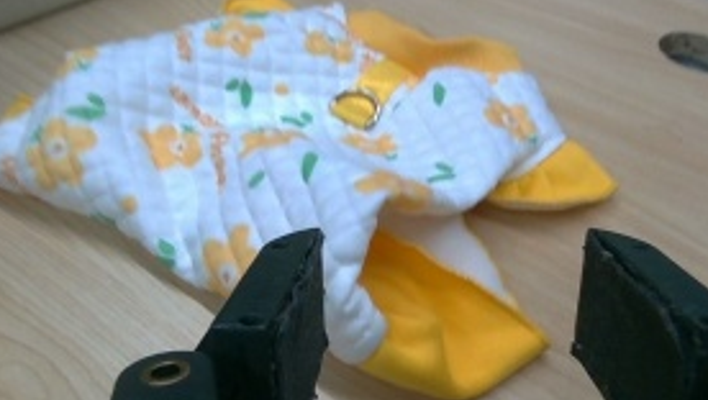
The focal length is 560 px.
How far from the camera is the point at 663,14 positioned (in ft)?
1.233

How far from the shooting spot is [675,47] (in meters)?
0.344

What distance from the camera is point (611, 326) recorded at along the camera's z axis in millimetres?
85

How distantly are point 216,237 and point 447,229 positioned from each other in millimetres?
86

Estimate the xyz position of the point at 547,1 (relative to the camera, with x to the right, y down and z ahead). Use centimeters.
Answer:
(13.6, -13.9, 38.7)

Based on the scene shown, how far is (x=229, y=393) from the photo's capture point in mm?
72

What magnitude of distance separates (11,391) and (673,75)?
0.359 meters

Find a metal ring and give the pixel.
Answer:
(355,108)

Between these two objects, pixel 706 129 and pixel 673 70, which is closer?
pixel 706 129

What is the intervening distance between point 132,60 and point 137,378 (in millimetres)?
220

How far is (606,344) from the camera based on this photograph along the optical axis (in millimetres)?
87

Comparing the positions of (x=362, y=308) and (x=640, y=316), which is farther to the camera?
(x=362, y=308)

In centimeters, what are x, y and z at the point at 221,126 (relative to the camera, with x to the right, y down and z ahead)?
(-5.8, -3.2, 25.7)

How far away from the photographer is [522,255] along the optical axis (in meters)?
0.226

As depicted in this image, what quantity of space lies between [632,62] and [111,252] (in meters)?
0.303

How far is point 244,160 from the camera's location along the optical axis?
214mm

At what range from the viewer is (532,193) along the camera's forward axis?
0.238 metres
